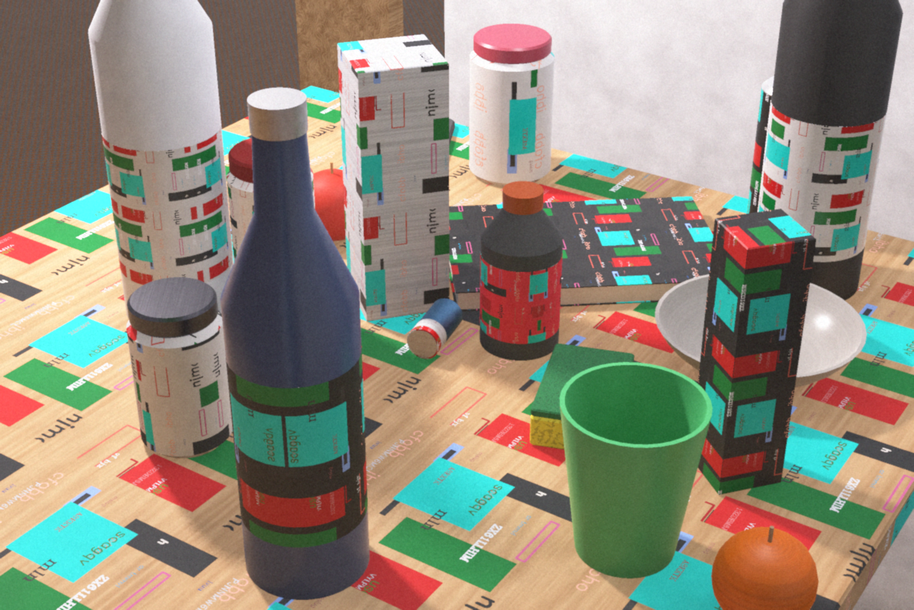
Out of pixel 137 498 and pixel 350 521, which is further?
pixel 137 498

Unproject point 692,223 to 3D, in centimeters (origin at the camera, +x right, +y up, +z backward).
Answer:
(20.4, 7.1, -122.2)

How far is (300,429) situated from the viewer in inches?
30.39

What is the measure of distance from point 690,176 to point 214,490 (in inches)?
35.33

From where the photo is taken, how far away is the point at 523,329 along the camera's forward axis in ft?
3.439

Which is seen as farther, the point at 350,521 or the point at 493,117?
the point at 493,117

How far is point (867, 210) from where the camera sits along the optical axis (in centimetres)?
111.1

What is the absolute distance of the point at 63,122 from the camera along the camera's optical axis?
3540 millimetres

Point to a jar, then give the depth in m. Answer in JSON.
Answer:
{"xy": [178, 367], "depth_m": 0.912}

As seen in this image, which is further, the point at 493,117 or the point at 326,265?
the point at 493,117

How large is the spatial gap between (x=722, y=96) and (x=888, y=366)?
0.607m

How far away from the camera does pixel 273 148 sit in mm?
713

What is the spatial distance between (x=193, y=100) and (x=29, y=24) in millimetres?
3424

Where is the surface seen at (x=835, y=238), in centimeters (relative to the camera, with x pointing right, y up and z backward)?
(29.7, 5.2, -110.4)

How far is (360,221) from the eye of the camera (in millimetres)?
1077

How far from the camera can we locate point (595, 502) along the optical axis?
82.2 centimetres

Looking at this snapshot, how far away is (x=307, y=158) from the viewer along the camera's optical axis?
727 millimetres

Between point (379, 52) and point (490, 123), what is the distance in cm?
26.8
